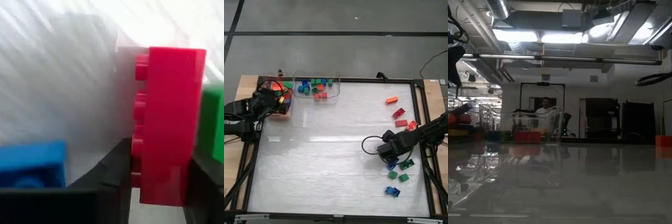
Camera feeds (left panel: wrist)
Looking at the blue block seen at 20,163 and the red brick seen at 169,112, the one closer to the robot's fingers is the red brick.
